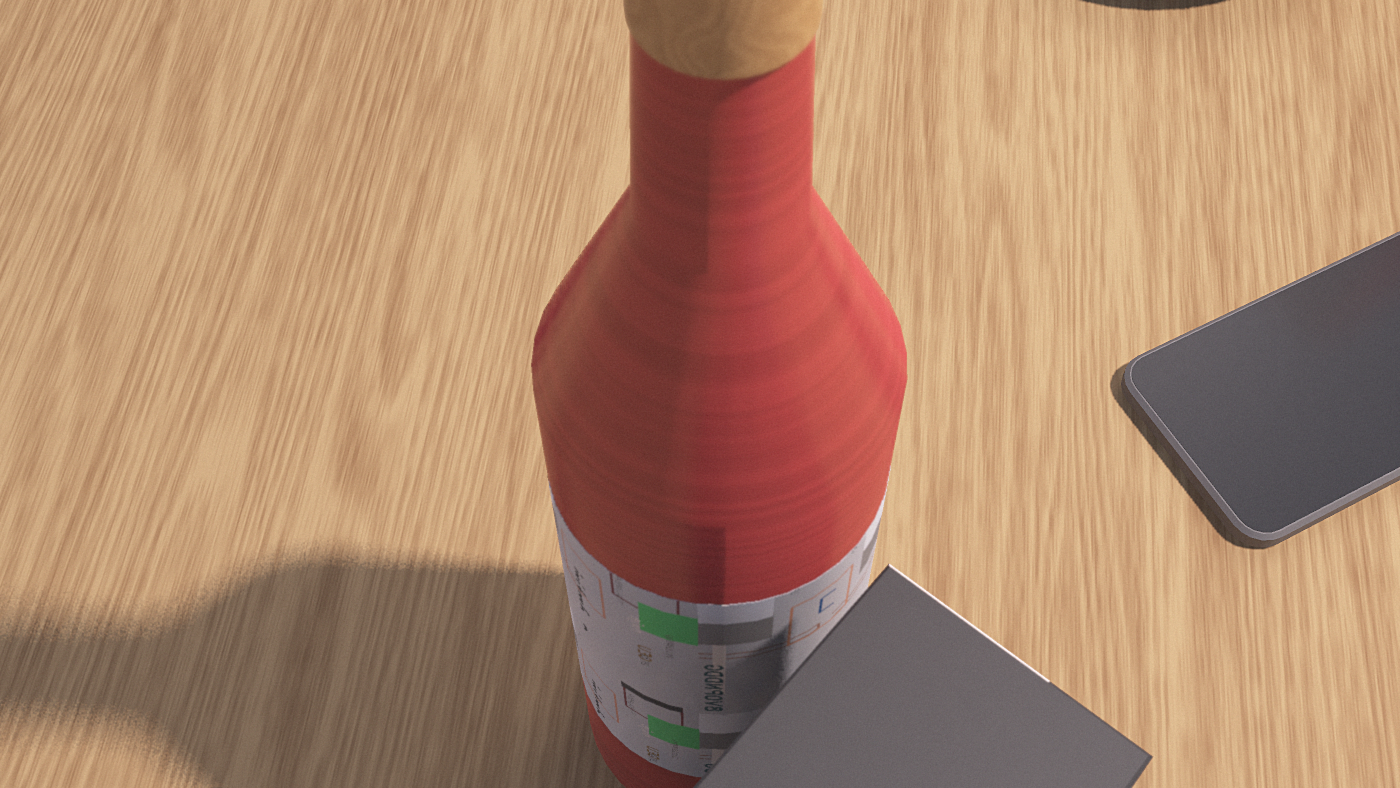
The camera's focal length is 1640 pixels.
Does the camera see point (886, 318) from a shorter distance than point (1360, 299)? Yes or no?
Yes
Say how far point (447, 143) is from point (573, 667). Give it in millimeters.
213 millimetres
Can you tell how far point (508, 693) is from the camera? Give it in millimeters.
491 millimetres
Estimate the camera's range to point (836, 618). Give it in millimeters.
375 millimetres
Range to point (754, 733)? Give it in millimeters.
313 millimetres
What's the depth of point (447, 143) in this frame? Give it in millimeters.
603 millimetres
